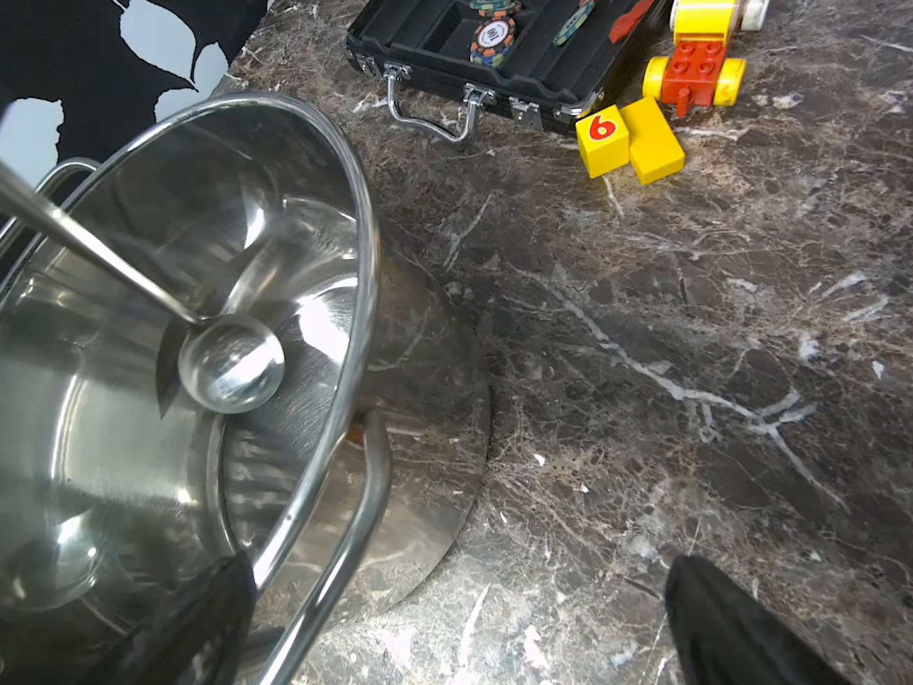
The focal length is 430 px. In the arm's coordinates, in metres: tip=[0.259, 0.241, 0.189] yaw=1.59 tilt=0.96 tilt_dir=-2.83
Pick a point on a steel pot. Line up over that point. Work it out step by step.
Steel pot: pixel (88, 489)
Spot straight below the gripper: (573, 557)
Offset right in the image: about -0.276 m
Offset up in the image: about 0.031 m
Image right, in the arm's axes = (cos(yaw), sin(yaw)) = (cos(1.59), sin(1.59)) = (-0.019, 1.000)
Image up, in the arm's axes = (-sin(yaw), cos(yaw)) = (-1.000, -0.019)
Move = offset right * image right + offset up * image up = -0.276 * (-0.019, 1.000) + 0.031 * (-1.000, -0.019) = (-0.026, -0.277) m
Target = tip + move = (0.259, 0.241) + (-0.026, -0.277) = (0.233, -0.036) m
Distance to move = sqrt((-0.026)^2 + (-0.277)^2) = 0.278 m
Lined up before the move (within 0.02 m)? 0.278 >= 0.02, so no
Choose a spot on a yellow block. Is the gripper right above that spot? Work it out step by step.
Yellow block: pixel (658, 157)
Spot straight below the gripper: (573, 557)
Offset right in the image: about 0.083 m
Offset up in the image: about 0.230 m
Image right, in the arm's axes = (cos(yaw), sin(yaw)) = (cos(1.59), sin(1.59)) = (-0.019, 1.000)
Image up, in the arm's axes = (-sin(yaw), cos(yaw)) = (-1.000, -0.019)
Move = offset right * image right + offset up * image up = 0.083 * (-0.019, 1.000) + 0.230 * (-1.000, -0.019) = (-0.232, 0.079) m
Target = tip + move = (0.259, 0.241) + (-0.232, 0.079) = (0.027, 0.320) m
Distance to move = sqrt((-0.232)^2 + 0.079^2) = 0.245 m
Lined up (within 0.02 m)? 0.245 >= 0.02, so no
